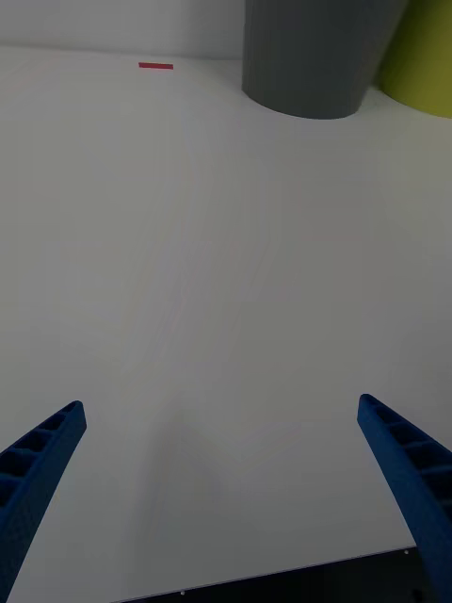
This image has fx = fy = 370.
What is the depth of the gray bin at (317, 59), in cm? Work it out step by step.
Real size ≈ 15.6 cm
Edges: (244, 59), (380, 59)
Size in the image = 380 − 244 = 136 px
Distance = focal length × real size ÷ size in the image = 370 × 15.6 ÷ 136 = 42.4 cm
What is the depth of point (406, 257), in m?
0.290
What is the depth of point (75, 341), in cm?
21.5
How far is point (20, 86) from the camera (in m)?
0.420
